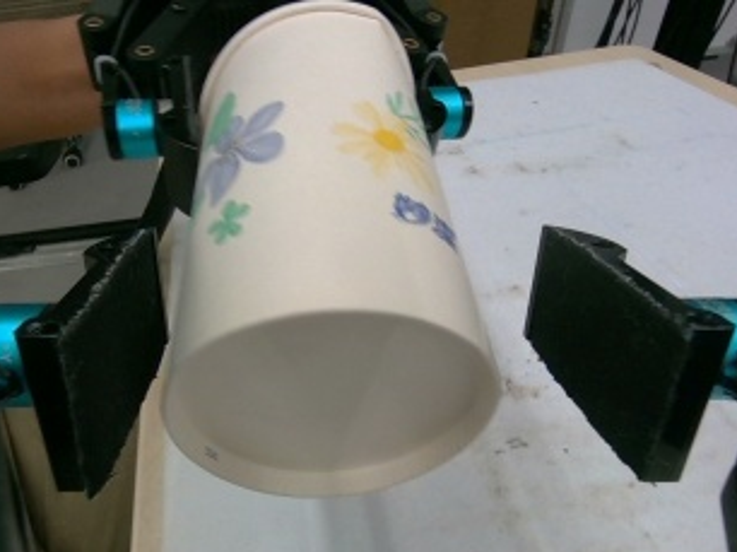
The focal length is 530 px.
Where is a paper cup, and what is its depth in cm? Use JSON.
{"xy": [333, 386], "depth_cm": 8.9}
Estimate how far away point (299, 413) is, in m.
0.09
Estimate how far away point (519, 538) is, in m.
0.21
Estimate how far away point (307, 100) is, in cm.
9.8
